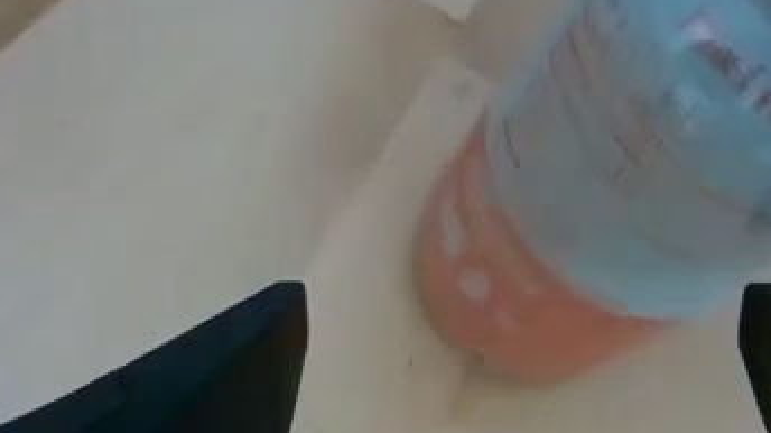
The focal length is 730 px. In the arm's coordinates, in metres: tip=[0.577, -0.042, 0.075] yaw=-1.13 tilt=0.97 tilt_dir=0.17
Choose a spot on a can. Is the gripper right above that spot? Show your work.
Can: pixel (716, 111)
Where the gripper would land: (386, 427)
Error right in the picture ~ 0.012 m
Error up in the picture ~ 0.016 m
Picture right, in the arm's axes = (cos(yaw), sin(yaw)) = (cos(-1.13), sin(-1.13)) = (0.427, -0.904)
Picture up, in the arm's axes = (-sin(yaw), cos(yaw)) = (0.904, 0.427)
Move = error right * picture right + error up * picture up = 0.012 * (0.427, -0.904) + 0.016 * (0.904, 0.427) = (0.020, -0.004) m
Goal = tip + move = (0.577, -0.042) + (0.020, -0.004) = (0.597, -0.046) m
Length of the move = sqrt(0.020**2 + (-0.004)**2) = 0.02040 m
Lined up (within 0.02 m)? 0.02040 >= 0.02, so no
